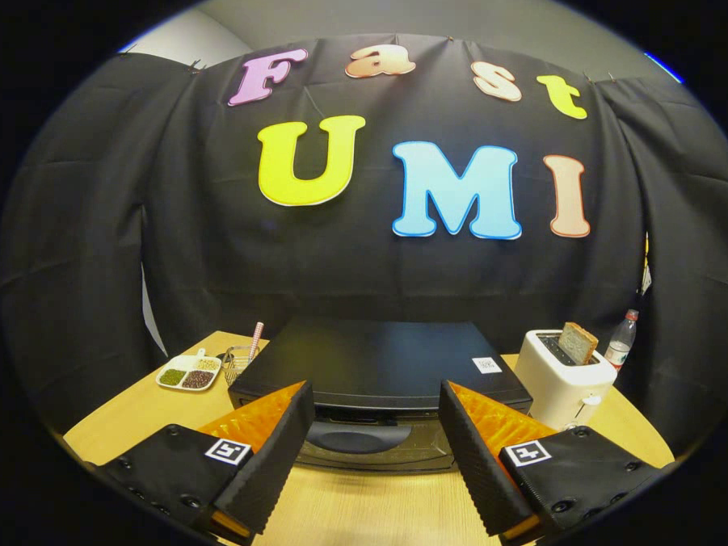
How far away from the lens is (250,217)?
26.61 inches

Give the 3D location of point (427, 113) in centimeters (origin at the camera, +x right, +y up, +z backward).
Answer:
(17.4, 54.0, -60.6)

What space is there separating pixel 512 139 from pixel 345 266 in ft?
2.195

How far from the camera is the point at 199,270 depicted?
70.2 centimetres

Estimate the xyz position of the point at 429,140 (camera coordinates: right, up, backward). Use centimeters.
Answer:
(17.3, 42.5, -61.6)

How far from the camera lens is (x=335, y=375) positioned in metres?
0.268

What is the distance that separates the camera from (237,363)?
45.4cm

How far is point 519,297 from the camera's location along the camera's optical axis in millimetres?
648

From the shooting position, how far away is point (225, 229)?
0.684 m

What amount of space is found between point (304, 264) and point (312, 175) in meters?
0.279

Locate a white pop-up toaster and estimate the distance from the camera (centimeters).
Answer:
(561, 379), 26.0 centimeters

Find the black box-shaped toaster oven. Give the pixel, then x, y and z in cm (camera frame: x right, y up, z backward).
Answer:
[377, 363], at (1.5, -12.5, -29.6)

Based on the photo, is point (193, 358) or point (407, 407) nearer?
point (407, 407)

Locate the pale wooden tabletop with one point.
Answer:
(361, 509)

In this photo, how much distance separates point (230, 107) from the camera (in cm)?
64.9

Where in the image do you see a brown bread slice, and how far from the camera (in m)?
(578, 342), 0.321 m

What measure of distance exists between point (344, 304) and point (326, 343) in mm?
341

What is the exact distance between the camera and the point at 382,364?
294 millimetres

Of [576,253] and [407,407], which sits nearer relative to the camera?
[407,407]

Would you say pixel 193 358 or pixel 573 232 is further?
pixel 573 232

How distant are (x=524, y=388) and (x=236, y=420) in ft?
0.920
